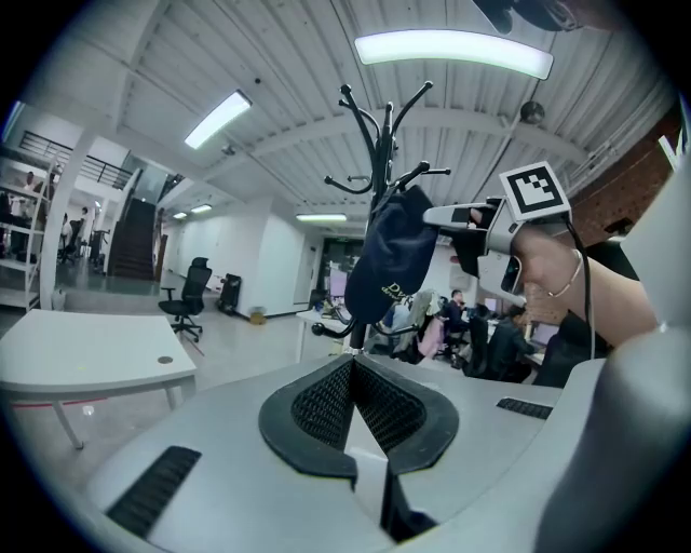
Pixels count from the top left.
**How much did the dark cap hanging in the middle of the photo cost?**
I can't tell its price from the photo.

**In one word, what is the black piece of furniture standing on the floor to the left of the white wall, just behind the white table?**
Chair

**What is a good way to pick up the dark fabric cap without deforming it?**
Pinch it gently by the brim

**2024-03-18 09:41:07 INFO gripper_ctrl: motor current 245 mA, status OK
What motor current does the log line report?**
245 mA

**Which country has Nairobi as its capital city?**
Nairobi is the capital of Kenya.

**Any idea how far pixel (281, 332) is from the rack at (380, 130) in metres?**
About 3.31 m, straight-line.

